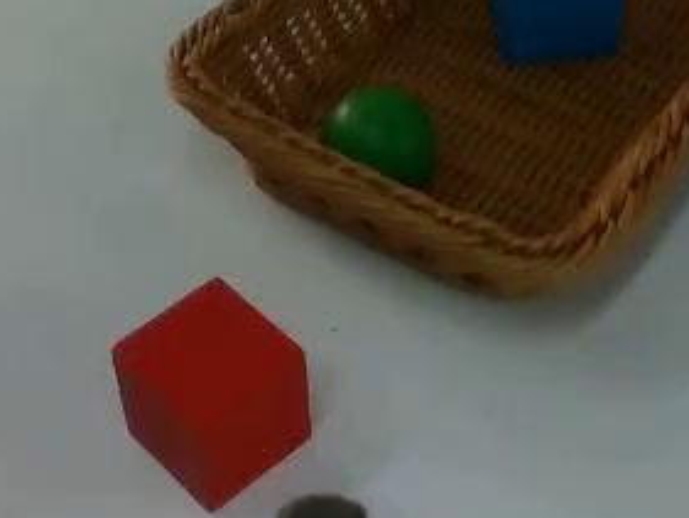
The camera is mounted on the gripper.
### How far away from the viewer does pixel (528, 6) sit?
around 61.3 centimeters

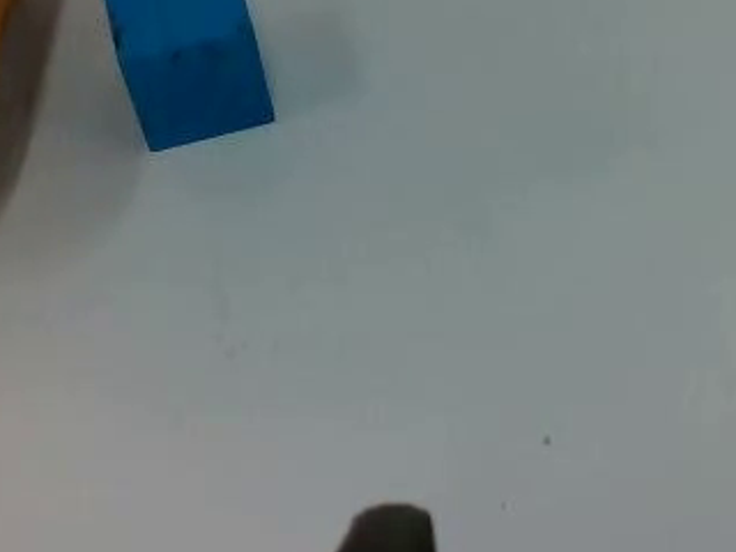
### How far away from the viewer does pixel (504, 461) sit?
around 44.1 centimeters

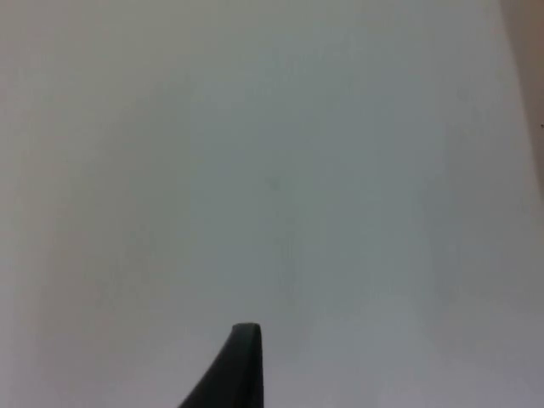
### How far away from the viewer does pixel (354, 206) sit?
around 39.1 centimeters

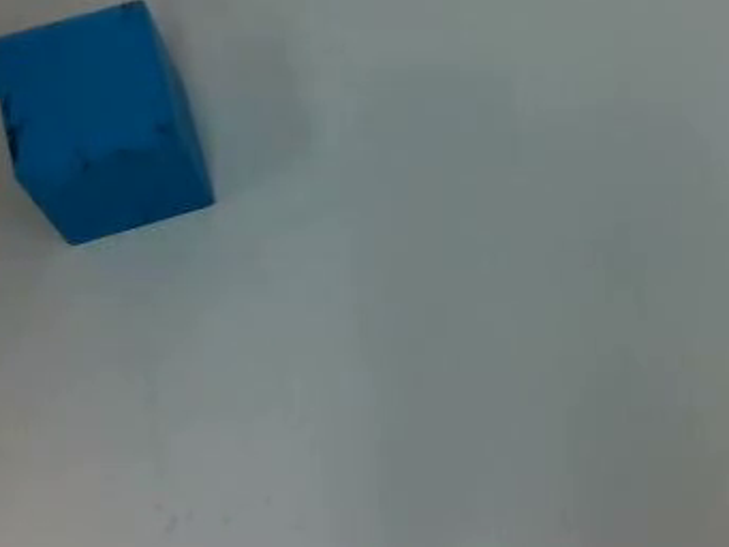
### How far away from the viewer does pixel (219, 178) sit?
around 44.1 centimeters

